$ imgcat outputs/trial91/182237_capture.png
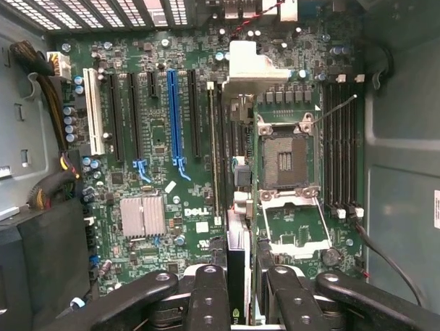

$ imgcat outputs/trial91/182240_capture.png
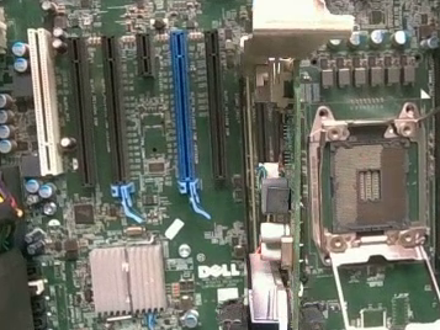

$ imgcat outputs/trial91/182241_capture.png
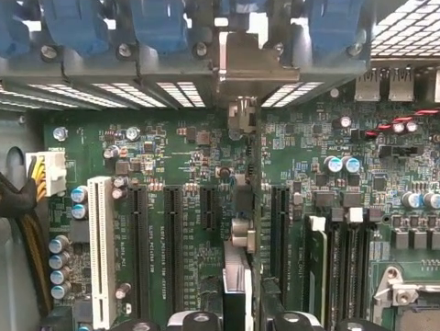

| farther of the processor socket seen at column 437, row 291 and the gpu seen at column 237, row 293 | The processor socket. |
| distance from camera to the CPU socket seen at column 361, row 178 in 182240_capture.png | 30.8 cm. |
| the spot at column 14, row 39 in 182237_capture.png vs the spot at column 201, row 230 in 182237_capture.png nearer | The spot at column 14, row 39 in 182237_capture.png. |
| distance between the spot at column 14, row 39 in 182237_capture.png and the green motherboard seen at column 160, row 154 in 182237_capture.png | 15.9 cm. |
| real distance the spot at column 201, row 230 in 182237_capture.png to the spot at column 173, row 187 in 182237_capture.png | 5.7 cm. |
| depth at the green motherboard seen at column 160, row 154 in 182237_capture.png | 30.6 cm. |
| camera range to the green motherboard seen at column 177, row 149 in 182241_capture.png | 20.8 cm. |
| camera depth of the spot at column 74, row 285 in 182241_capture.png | 21.2 cm. |
